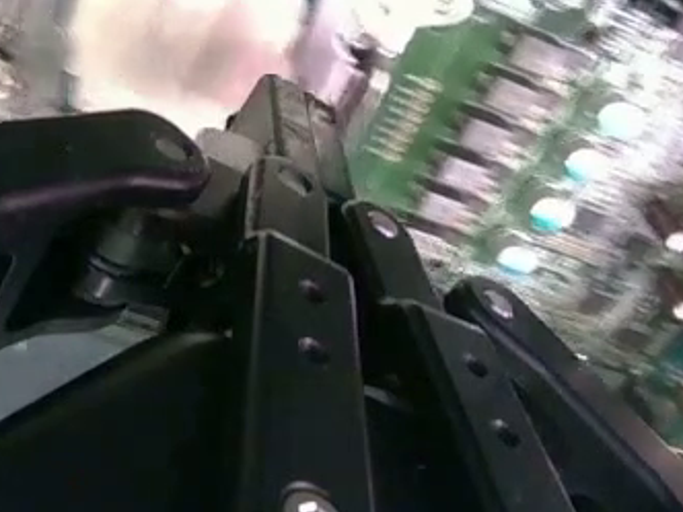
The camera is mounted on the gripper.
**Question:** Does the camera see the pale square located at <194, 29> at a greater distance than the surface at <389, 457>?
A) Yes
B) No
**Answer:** A) Yes

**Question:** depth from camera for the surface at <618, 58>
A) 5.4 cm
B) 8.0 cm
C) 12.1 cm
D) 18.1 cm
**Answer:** D) 18.1 cm

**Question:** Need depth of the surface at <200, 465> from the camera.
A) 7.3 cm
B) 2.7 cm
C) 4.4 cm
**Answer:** A) 7.3 cm

